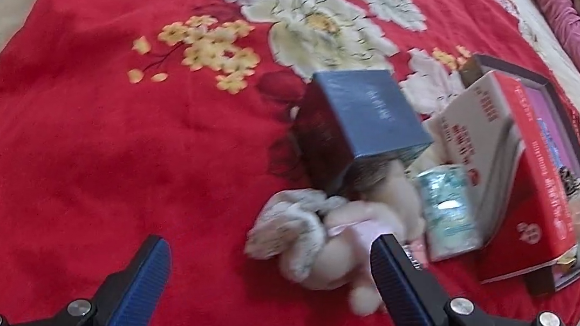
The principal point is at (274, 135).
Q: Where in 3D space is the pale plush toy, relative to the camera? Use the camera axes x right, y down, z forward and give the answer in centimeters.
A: (2.6, 4.9, 17.9)
